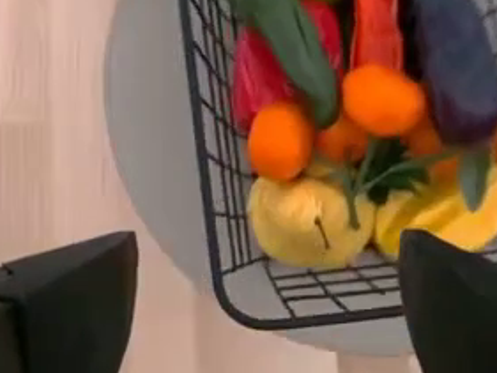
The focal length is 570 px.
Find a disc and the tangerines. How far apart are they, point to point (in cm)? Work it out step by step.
Disc: at (145, 73), depth ≈ 40.9 cm
Tangerines: at (384, 99), depth ≈ 28.6 cm
Gap across the image ≈ 13.5 cm
Depth gap = 40.9 - 28.6 = 12.3 cm
Distance = √(gap across the image² + depth gap²) = √(13.5² + 12.3²) = 18.3 cm
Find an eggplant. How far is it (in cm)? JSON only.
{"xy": [448, 11], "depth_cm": 29.0}
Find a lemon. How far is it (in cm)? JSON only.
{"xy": [308, 218], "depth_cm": 31.1}
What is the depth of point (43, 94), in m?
0.408
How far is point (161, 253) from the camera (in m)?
0.391
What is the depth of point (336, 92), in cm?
30.4
